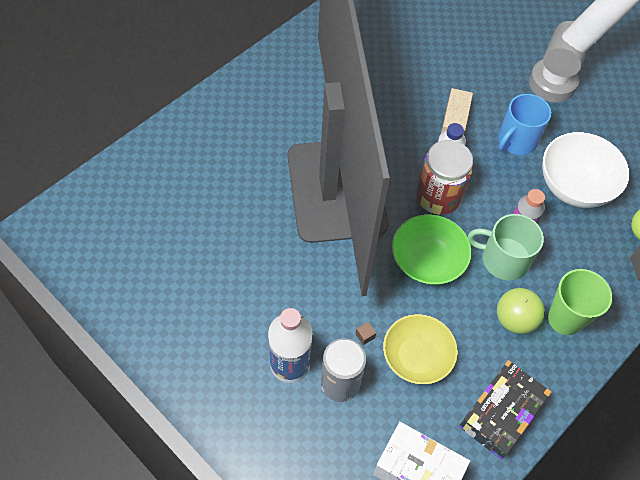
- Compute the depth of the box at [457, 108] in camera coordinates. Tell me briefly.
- About 5.1 ft from the camera.
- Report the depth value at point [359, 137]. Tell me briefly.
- About 3.8 ft.
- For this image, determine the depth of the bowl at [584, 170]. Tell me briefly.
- Maybe 5.1 ft.
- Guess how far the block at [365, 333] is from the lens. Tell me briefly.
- Maybe 4.4 ft.
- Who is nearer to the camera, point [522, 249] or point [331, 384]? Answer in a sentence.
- Point [331, 384] is nearer.
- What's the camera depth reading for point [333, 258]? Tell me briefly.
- Close to 4.7 ft.
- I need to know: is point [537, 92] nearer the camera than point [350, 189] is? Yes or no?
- No
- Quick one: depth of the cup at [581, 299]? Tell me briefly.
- Maybe 4.5 ft.
